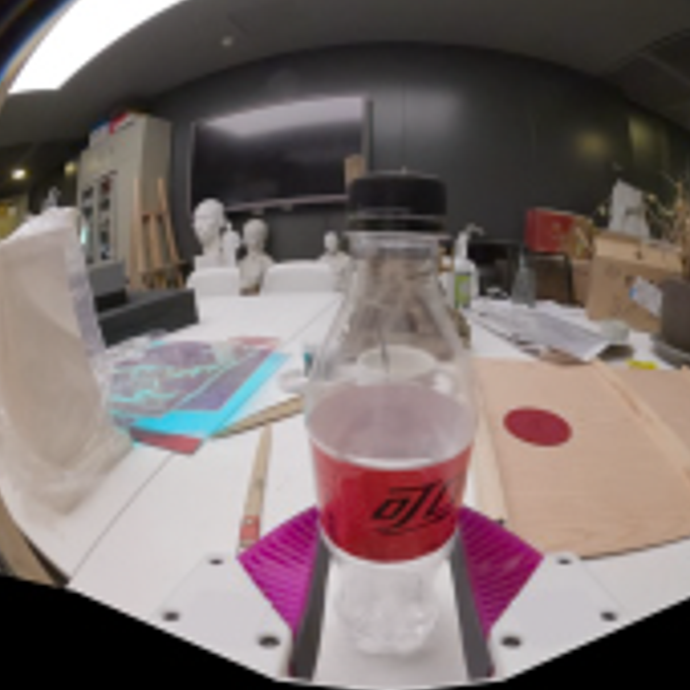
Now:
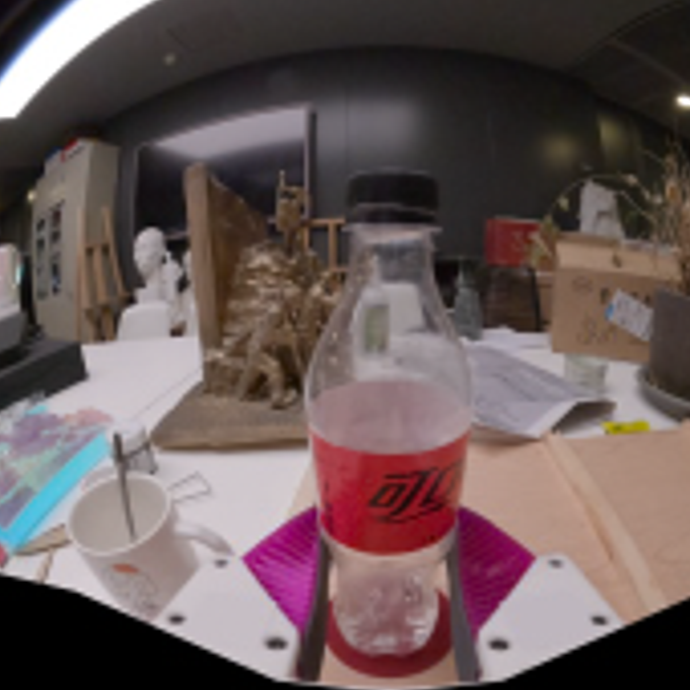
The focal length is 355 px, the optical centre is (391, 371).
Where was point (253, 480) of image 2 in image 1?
hidden
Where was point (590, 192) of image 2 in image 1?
[620, 191]
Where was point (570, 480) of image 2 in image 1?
[609, 381]
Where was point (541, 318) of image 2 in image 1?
[574, 298]
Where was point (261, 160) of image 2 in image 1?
[321, 142]
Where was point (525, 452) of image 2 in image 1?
[580, 369]
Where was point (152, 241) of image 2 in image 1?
[212, 212]
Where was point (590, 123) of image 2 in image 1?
[622, 125]
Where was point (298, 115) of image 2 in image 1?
[355, 102]
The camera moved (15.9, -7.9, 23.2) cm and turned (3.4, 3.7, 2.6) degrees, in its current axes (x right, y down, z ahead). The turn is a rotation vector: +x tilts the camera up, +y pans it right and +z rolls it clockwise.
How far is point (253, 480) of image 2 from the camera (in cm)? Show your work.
In image 1: hidden, so can't triangulate
Depth ≈ 34.6 cm
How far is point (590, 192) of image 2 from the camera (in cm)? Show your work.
In image 1: (620, 191)
Lens distortion: too large to triangulate
Depth ≈ 180.5 cm
